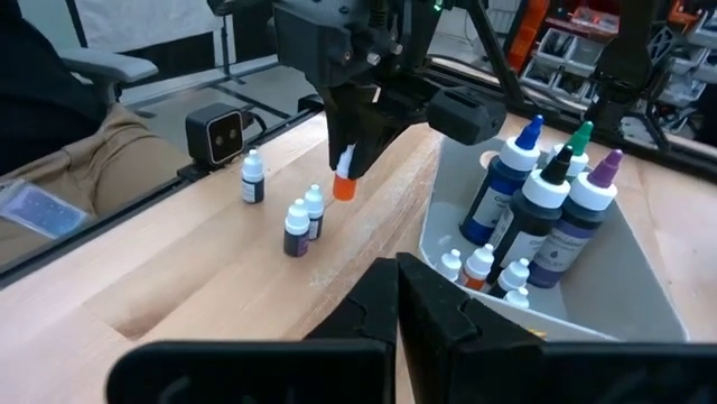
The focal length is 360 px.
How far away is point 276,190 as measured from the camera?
13.45 inches

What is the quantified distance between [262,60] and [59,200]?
253.7 centimetres

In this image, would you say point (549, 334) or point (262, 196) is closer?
point (549, 334)

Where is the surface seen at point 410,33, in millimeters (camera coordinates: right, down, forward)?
(30, -103, 220)

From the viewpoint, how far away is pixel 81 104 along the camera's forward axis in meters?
0.601

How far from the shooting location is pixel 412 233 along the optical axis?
12.87 inches

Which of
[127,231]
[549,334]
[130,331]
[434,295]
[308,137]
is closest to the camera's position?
[434,295]

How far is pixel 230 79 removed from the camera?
2.502m

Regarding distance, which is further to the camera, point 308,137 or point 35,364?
point 308,137

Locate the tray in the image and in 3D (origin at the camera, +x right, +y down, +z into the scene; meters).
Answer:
(627, 281), at (0.168, 0.049, 0.227)

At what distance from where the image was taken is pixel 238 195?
12.78 inches

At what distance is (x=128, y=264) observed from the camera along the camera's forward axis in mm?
247

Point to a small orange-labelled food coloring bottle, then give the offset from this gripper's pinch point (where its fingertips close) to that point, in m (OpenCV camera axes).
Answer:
[344, 185], offset (-0.024, -0.033, 0.189)

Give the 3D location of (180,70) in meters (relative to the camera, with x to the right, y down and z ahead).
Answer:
(-1.105, -0.817, 2.227)

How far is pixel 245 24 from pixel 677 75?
2.470 meters

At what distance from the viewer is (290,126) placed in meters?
0.445

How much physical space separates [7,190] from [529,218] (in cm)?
65.9

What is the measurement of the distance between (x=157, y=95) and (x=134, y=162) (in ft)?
5.891

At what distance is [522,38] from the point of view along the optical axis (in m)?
2.129
